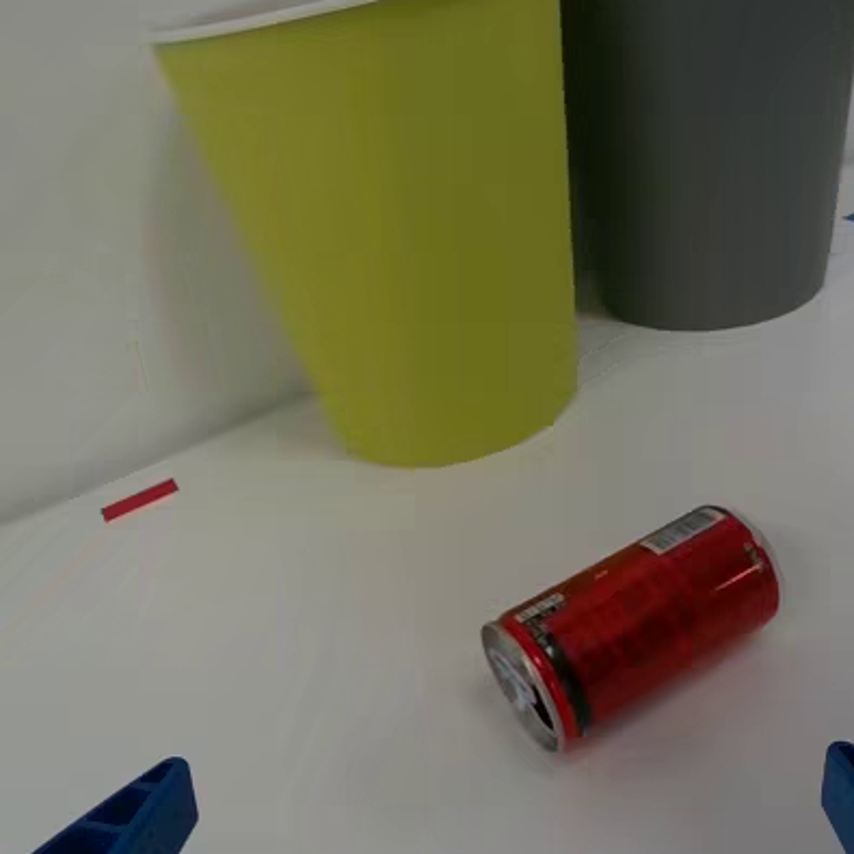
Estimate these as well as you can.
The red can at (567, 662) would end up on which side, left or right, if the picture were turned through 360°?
right

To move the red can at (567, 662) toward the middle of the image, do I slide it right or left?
left

